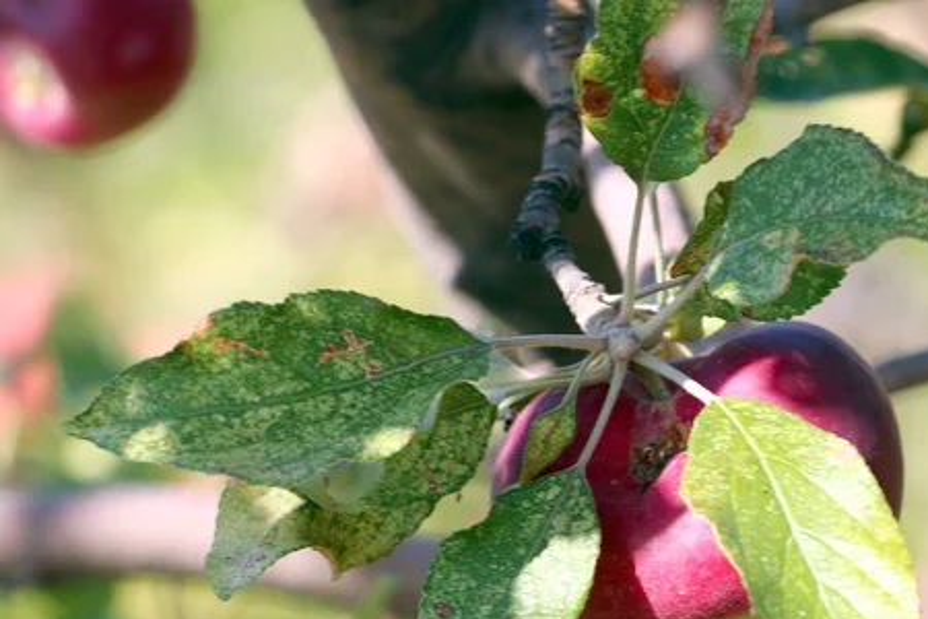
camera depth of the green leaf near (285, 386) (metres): 0.396
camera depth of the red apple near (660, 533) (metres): 0.413
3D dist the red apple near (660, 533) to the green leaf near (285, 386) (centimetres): 6.6
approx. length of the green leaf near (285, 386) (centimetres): 6.7
